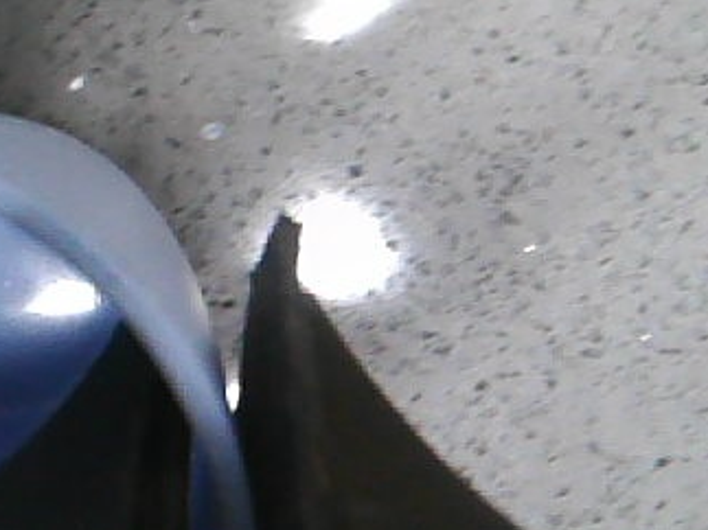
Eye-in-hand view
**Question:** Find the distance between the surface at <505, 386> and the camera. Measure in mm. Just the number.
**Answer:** 222

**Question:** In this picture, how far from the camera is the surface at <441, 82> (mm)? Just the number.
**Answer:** 214

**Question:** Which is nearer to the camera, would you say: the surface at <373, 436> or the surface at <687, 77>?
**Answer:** surface at <373, 436>

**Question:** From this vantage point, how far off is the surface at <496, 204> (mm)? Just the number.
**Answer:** 219

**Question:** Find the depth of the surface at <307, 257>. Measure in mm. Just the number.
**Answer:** 212

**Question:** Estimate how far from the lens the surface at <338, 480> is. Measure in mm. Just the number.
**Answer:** 82

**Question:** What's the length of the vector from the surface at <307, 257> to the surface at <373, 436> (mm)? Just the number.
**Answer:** 123

